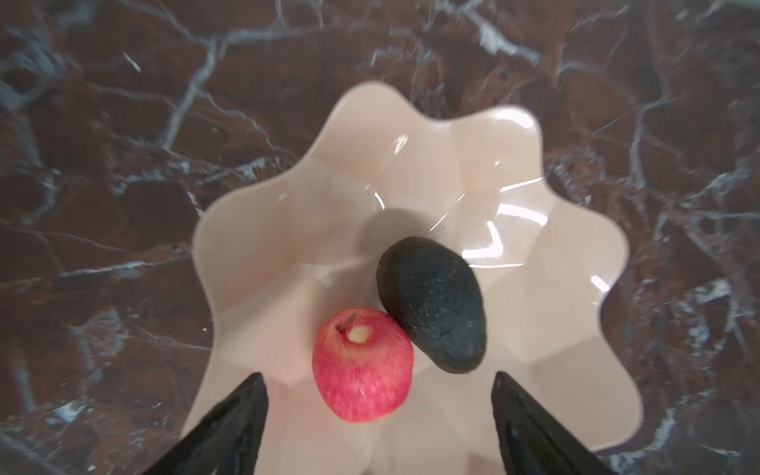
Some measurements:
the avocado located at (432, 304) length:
8.4 centimetres.
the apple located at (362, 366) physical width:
5.3 centimetres.
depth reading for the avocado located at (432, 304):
14.5 centimetres.
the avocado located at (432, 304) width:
5.1 centimetres.
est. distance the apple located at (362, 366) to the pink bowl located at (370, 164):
10.7 centimetres.
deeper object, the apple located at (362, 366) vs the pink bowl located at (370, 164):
The pink bowl.
